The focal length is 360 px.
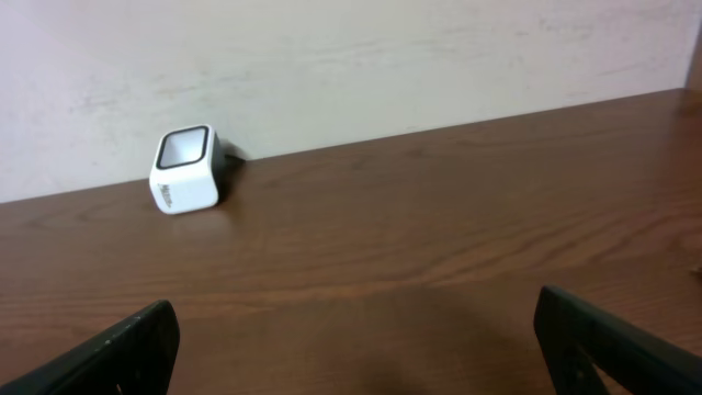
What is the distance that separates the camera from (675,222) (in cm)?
33.3

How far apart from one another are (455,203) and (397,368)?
0.22 m

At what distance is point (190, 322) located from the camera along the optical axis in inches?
13.04

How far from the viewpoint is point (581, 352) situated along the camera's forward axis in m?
0.08

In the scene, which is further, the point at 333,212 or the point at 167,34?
the point at 167,34

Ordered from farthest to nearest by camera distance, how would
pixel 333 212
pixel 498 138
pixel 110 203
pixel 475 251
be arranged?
pixel 110 203, pixel 498 138, pixel 333 212, pixel 475 251

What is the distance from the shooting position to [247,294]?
350mm

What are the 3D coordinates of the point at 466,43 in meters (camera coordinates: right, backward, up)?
(0.180, -0.536, 0.231)

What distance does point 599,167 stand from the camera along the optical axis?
0.43 m

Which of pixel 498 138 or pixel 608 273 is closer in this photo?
pixel 608 273

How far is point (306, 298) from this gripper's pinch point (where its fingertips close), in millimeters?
248

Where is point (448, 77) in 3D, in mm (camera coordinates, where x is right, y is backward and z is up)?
(159, -561, 188)

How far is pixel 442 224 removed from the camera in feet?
1.28

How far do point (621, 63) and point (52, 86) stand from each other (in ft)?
2.94

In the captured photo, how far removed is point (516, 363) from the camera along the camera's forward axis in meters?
0.25

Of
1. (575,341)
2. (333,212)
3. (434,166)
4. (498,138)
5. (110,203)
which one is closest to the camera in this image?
(575,341)

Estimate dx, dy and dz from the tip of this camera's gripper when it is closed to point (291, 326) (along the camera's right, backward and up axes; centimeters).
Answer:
(-4.9, -21.3, -7.8)

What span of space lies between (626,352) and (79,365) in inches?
3.89

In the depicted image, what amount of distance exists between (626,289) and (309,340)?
25.8cm

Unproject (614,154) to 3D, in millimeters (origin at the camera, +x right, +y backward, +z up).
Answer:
(341, -451, 53)

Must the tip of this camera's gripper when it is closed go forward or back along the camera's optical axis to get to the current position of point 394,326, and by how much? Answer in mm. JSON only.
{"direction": "forward", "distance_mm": 195}

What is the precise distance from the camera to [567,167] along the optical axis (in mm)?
442

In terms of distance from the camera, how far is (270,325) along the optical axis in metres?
0.31

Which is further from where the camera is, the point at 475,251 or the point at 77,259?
the point at 77,259

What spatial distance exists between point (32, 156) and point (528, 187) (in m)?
0.79

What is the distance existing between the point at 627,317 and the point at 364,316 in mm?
198

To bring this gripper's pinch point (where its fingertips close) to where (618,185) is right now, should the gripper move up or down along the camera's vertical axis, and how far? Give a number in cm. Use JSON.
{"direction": "up", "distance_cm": 4.6}
